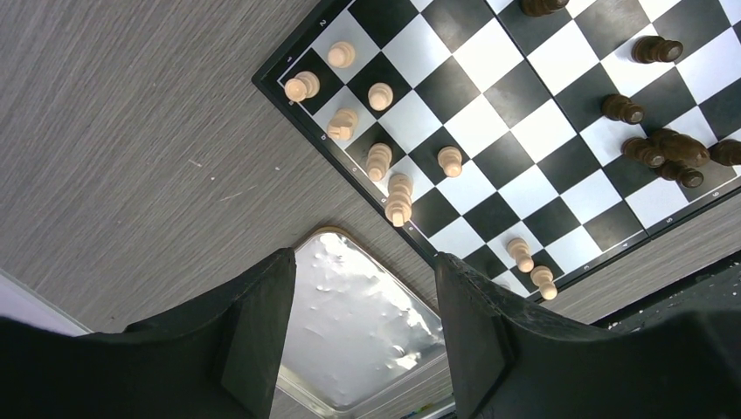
[request] Which way should I slide the picture under the crop box to centre the black-and-white checked board at (502, 78), left or right?
[reply] left
[request] A hand reaching in from which edge of the photo is more likely to knock the black-and-white checked board at (502, 78), left or right?
[reply] right
